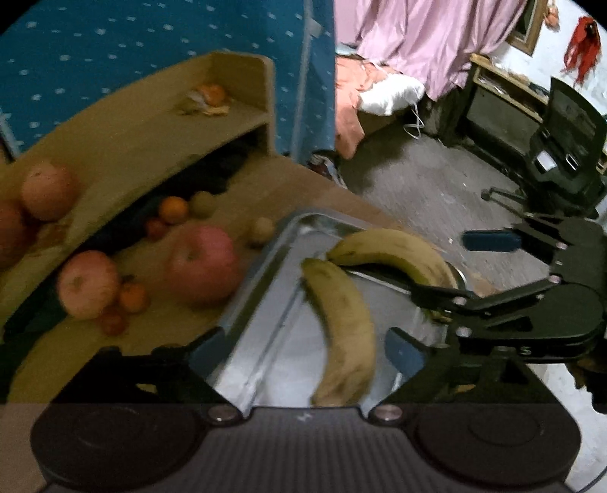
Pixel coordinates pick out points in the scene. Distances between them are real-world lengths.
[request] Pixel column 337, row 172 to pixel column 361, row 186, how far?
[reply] 6 inches.
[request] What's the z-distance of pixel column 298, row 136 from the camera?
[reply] 20 inches.
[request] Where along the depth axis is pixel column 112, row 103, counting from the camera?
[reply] 9 inches.
